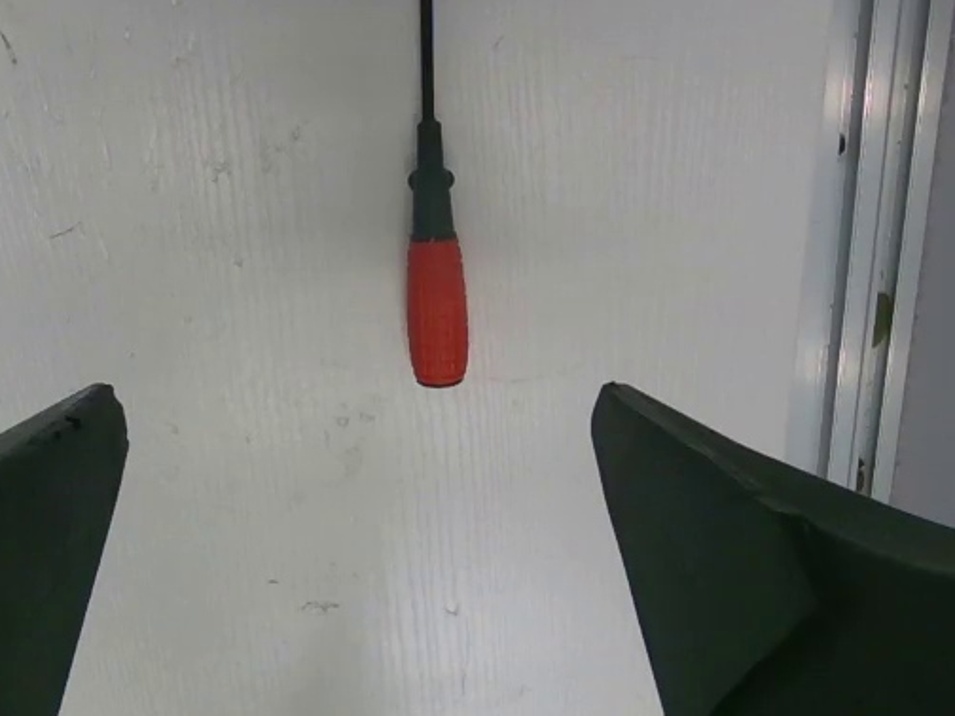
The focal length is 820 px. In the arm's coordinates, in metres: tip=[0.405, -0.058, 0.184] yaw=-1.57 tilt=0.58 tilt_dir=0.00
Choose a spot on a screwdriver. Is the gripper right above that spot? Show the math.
Screwdriver: at (432, 184)
Going straight down, the gripper lands at: (365, 212)
Error right in the image ≈ 0.024 m
Error up in the image ≈ 0.012 m
Image right, in the arm's axes = (cos(yaw), sin(yaw)) = (cos(-1.57), sin(-1.57)) = (0.001, -1.000)
Image up, in the arm's axes = (-sin(yaw), cos(yaw)) = (1.000, 0.001)
Move = error right × image right + error up × image up = 0.024 × (0.001, -1.000) + 0.012 × (1.000, 0.001) = (0.012, -0.024) m
Goal = tip + move = (0.405, -0.058) + (0.012, -0.024) = (0.417, -0.082) m
Distance to move = √(0.012² + (-0.024)²) = 0.027 m
Lined up (within 0.02 m)? 0.027 ≥ 0.02, so no
